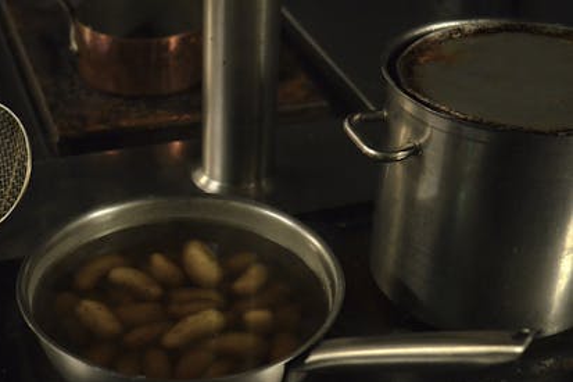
* **dist pixel (x=61, y=175) to the saucepan at (x=250, y=331):** 0.40 m.
* **extra camera distance pixel (x=61, y=175) compared to the stainless steel saucepan at (x=250, y=381):** 0.40 m.
* **the saucepan at (x=250, y=331) camera depth:** 1.32 m.
* **nearer of pixel (x=335, y=142) and the potato at (x=193, y=328):** The potato at (x=193, y=328).
* **pixel (x=150, y=178) depth from viewpoint:** 1.63 m.
* **pixel (x=194, y=307) observed depth:** 1.34 m.
